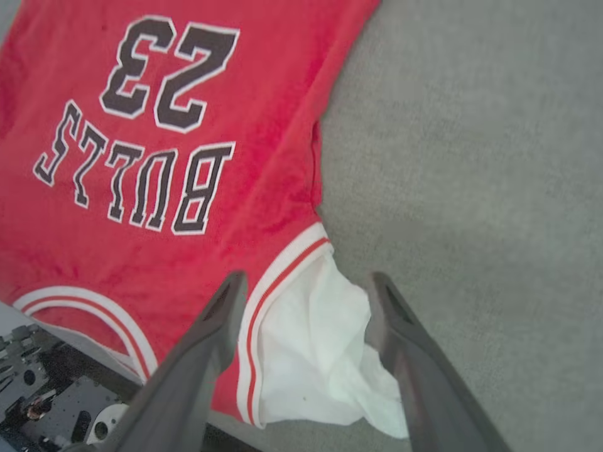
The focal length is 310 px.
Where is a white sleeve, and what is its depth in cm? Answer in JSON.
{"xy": [329, 385], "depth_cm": 17.2}
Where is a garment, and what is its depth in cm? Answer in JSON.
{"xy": [119, 184], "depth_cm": 22.6}
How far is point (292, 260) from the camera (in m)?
0.187
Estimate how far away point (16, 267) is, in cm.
23.8
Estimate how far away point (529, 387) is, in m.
0.173
